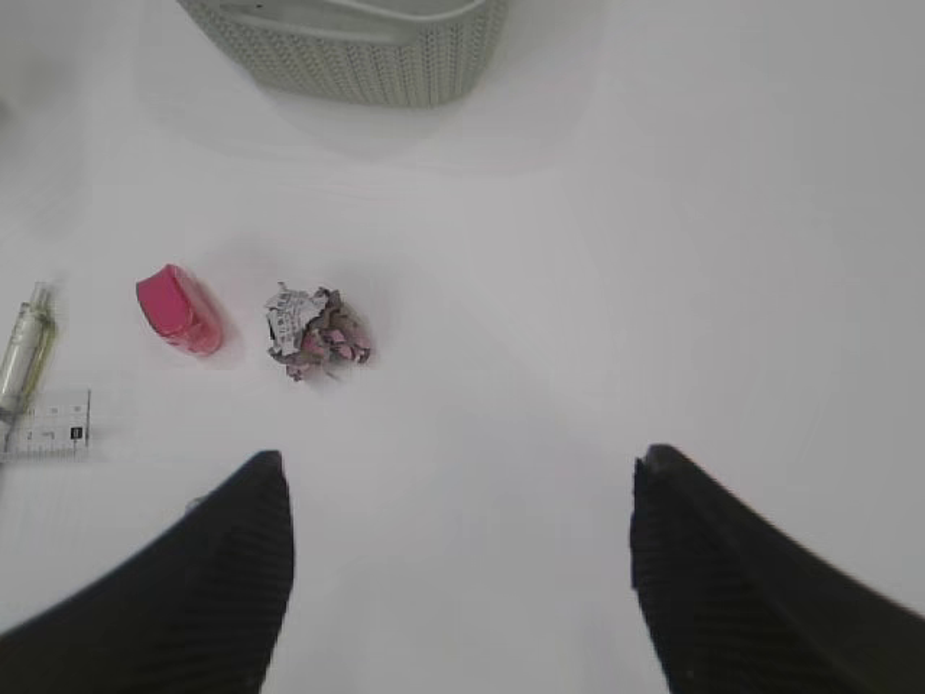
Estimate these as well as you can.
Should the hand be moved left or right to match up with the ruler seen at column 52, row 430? left
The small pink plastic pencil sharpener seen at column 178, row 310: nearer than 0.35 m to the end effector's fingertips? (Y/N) Y
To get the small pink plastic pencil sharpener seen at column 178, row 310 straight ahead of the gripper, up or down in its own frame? down
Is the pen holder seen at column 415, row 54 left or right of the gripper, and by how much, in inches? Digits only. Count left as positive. +0.5
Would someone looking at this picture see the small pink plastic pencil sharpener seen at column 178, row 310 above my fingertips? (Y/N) Y
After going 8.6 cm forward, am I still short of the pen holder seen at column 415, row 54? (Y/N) Y
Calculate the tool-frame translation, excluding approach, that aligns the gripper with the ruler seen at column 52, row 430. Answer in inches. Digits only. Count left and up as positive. (+6.8, -3.9)
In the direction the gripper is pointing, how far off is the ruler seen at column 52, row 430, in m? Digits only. 0.167
